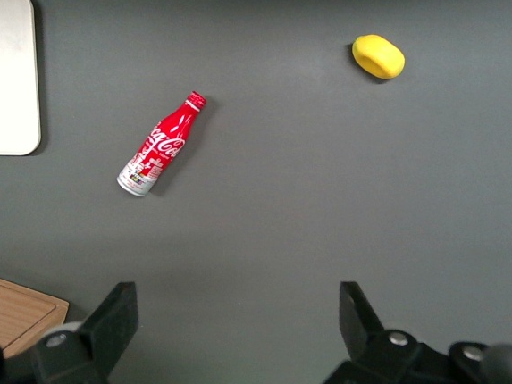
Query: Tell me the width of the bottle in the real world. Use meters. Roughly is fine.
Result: 0.05
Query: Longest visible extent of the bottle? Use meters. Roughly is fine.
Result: 0.20
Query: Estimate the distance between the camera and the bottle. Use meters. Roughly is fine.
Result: 0.55
